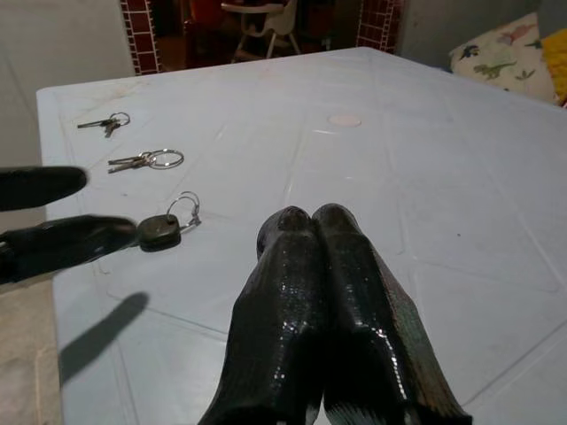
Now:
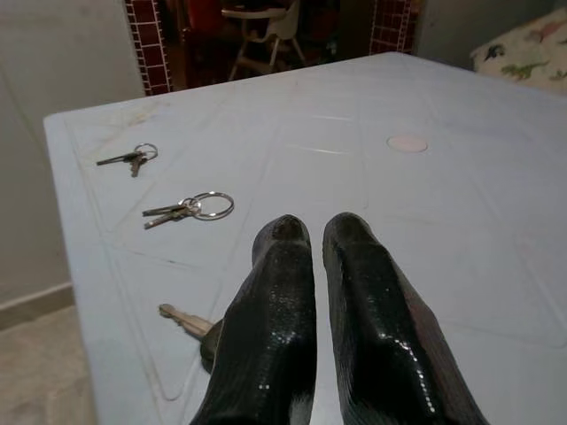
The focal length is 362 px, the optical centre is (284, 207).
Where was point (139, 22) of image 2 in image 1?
[131, 11]
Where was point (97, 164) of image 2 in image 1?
[77, 126]
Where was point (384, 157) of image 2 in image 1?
[323, 130]
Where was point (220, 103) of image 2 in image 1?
[194, 84]
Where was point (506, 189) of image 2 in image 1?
[415, 156]
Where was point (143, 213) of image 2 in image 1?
[108, 162]
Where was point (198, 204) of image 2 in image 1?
[154, 158]
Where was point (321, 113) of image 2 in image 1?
[280, 95]
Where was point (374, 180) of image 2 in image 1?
[307, 146]
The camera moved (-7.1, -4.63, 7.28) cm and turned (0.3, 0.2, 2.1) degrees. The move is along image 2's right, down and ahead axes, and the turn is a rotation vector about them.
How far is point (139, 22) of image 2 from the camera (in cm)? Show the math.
Same point in image 1: (131, 11)
Lens distortion: small
With the camera's turn undone = (131, 11) rotated by (-0.3, -0.2, -2.1) degrees = (123, 19)
Parallax in x = 123 - 139 = -16 px
Pixels from centre = 123 - 284 = -161 px
Depth = (focal length · move right - pixels from centre · move ahead) / parallax = (362 · (-7.1) - (-161) · 7.28) / (-16) = (-2570.2 - (-1172.08)) / (-16) = -1398.12 / (-16) = 87.4 cm
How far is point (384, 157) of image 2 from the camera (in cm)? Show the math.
Same point in image 1: (323, 130)
Lens distortion: small
With the camera's turn undone = (323, 130) rotated by (-0.3, -0.2, -2.1) degrees = (319, 131)
Parallax in x = 319 - 384 = -65 px
Pixels from centre = 319 - 284 = 35 px
Depth = (focal length · move right - pixels from centre · move ahead) / parallax = (362 · (-7.1) - 35 · 7.28) / (-65) = (-2570.2 - 254.8) / (-65) = -2825 / (-65) = 43.5 cm
